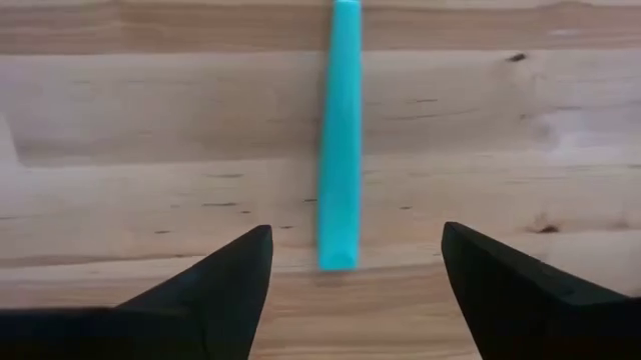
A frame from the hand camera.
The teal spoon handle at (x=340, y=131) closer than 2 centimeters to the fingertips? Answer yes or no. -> no
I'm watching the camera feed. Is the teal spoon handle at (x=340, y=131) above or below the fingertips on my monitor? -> above
